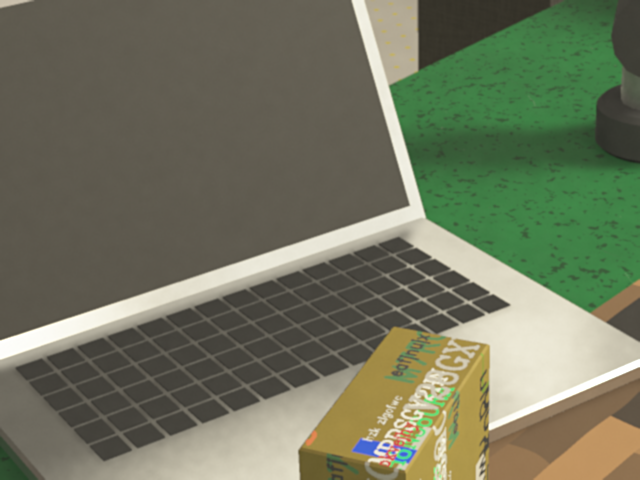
what is distance between the laptop seen at <231, 243> and the surface at <526, 127>
Say it as you would aloud. Thirteen inches
the depth at the surface at <472, 201>? Say it as you would aloud. Forty-two inches
What is the distance between the camera and the laptop seen at <231, 243>? Say it as you would aloud. Thirty-seven inches
